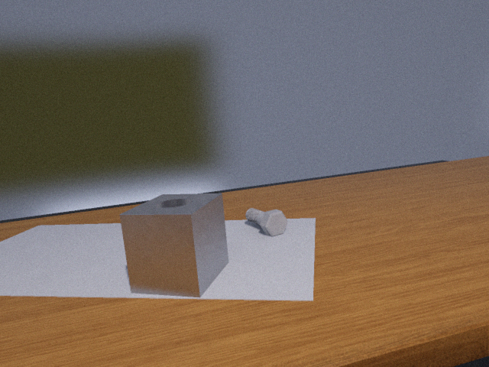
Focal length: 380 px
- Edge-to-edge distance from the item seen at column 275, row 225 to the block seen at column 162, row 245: 8.3 centimetres
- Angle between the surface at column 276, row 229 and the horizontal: 89°
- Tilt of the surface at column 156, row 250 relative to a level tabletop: 90°
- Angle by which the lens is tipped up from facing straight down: 79°
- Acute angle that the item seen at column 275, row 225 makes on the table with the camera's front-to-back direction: 29°
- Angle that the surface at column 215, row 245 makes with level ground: 90°
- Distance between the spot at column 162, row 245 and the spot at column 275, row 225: 18.7 centimetres
